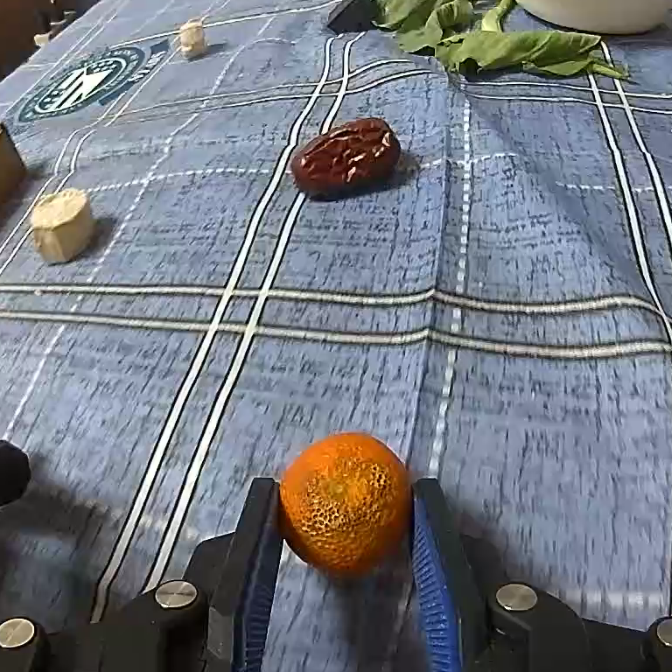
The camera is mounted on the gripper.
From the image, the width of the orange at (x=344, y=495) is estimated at 29mm.
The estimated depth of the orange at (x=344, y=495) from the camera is 104mm.
